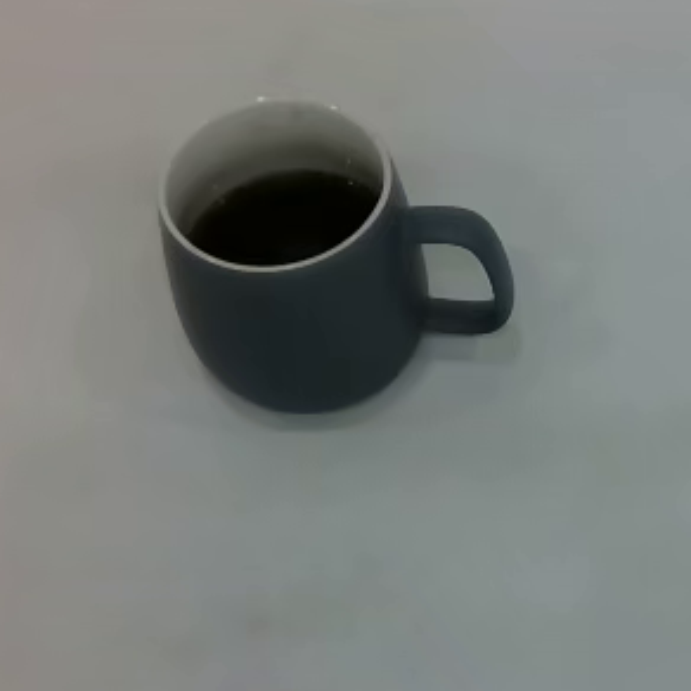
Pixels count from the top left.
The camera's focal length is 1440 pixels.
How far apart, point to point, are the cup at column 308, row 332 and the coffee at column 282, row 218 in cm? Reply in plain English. ~6.6 cm
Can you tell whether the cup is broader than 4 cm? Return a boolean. true
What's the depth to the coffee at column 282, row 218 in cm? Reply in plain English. Roughly 56.1 cm.
